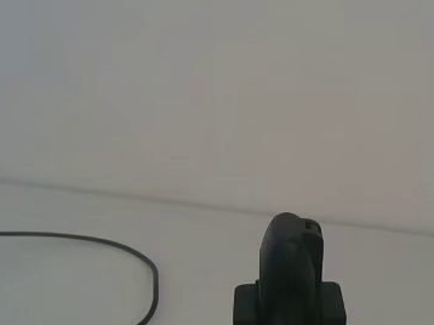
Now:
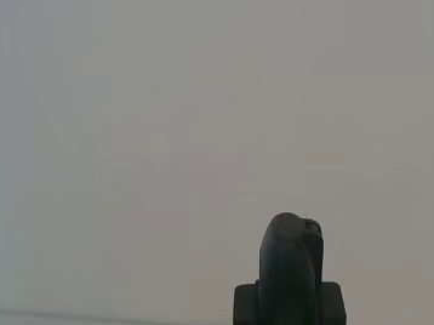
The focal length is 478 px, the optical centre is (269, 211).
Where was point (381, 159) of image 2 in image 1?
[340, 28]
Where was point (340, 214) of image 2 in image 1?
[292, 83]
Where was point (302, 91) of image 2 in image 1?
out of view
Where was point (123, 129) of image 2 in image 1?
out of view
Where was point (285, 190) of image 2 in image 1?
[239, 53]
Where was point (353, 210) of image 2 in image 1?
[305, 81]
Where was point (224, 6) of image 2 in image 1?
out of view
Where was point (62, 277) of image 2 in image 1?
out of view
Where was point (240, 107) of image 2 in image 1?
out of view
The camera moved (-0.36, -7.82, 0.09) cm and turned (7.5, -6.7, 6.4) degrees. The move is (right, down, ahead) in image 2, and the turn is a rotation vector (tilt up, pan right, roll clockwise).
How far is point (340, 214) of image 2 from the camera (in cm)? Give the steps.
Match in image 1: (292, 83)
Lens distortion: small
Corrected for the turn = (292, 83) rotated by (-7.5, 6.7, -6.4) degrees = (336, 142)
Shift in y = 142 − 214 = -72 px
Pixels from centre = 142 − 211 = -69 px
Depth = (focal length × move down − pixels from centre × move ahead) / shift = (478 × (-7.82) − (-69) × 0.09) / (-72) = (-3737.96 − (-6.21)) / (-72) = -3731.75 / (-72) = 51.8 cm
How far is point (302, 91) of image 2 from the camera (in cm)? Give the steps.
Match in image 1: out of view, so can't triangulate
Depth ≈ 48.4 cm
